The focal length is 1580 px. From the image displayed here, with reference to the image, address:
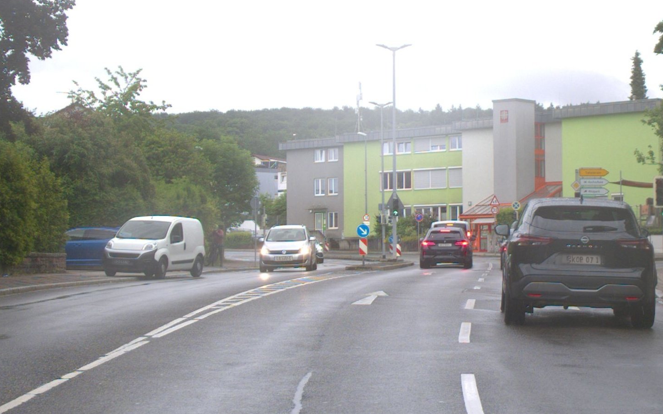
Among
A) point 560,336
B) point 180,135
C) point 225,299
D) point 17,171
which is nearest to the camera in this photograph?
point 560,336

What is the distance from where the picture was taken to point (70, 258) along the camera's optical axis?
4400 cm

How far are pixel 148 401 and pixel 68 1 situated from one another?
1028 inches

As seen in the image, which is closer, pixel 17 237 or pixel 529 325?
pixel 529 325

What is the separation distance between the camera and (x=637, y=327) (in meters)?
19.0

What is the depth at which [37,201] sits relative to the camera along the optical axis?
39.1m

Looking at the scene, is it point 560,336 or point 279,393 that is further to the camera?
point 560,336

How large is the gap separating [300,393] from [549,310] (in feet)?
23.6

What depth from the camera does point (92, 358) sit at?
1478 centimetres

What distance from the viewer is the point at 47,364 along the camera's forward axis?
14.4 meters

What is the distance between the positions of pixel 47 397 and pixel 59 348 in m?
4.23

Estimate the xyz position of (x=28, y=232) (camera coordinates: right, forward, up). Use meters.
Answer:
(-7.43, 38.67, -0.63)

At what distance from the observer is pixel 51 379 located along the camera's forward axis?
1321 cm

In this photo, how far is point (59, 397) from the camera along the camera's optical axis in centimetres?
1173

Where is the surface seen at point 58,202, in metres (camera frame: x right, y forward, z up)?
(-7.55, 43.65, 0.12)

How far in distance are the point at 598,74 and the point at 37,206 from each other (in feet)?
133

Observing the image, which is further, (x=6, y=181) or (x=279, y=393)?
(x=6, y=181)

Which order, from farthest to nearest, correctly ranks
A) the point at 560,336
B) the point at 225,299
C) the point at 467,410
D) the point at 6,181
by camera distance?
the point at 6,181 > the point at 225,299 > the point at 560,336 > the point at 467,410

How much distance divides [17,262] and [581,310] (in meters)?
23.0

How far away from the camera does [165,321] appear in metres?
19.6

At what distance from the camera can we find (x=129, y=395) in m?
12.0

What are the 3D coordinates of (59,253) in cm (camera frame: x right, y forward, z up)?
(-740, 4291, -127)

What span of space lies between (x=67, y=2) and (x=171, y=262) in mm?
8984
